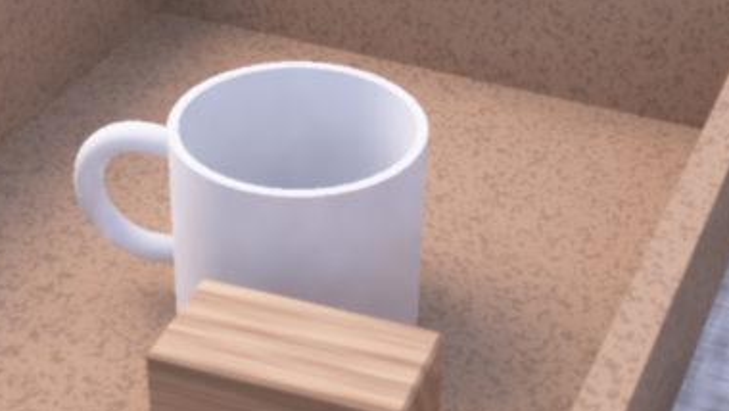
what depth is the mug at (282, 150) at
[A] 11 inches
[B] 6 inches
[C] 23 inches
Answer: [C]
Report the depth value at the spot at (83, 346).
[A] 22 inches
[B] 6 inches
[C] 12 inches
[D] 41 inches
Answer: [A]
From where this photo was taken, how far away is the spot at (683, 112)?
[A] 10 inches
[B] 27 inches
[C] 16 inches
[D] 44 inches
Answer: [B]
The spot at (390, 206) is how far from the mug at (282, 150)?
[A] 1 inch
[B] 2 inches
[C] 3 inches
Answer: [C]
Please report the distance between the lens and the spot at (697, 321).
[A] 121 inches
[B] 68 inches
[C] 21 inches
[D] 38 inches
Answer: [C]
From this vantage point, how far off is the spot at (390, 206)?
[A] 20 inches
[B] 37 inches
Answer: [A]
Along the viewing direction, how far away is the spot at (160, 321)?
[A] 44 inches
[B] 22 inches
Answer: [B]
